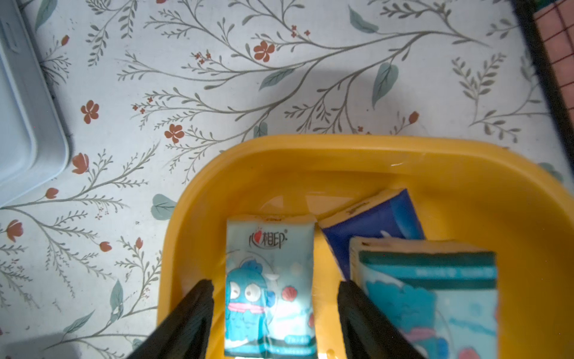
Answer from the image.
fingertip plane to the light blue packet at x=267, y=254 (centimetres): 1.4
